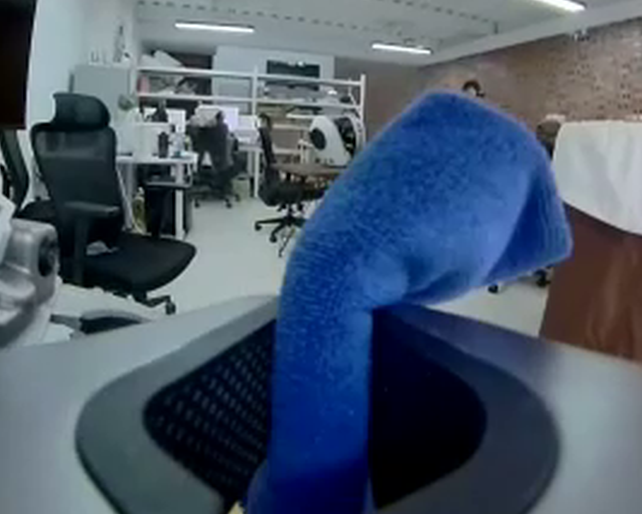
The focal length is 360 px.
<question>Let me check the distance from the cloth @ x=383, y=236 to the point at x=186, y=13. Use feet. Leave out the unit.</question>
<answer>16</answer>
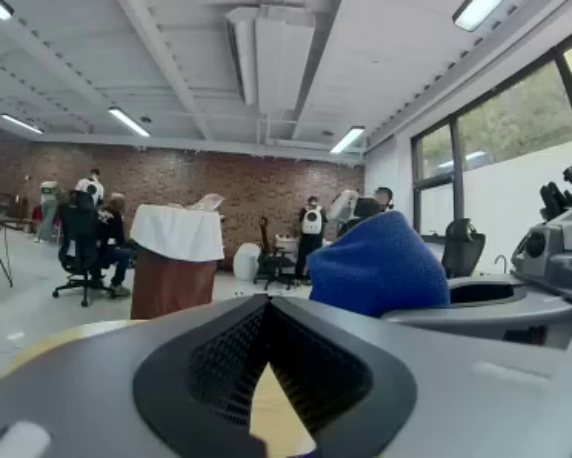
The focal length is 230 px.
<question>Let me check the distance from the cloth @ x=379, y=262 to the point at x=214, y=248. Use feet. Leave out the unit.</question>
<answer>3</answer>
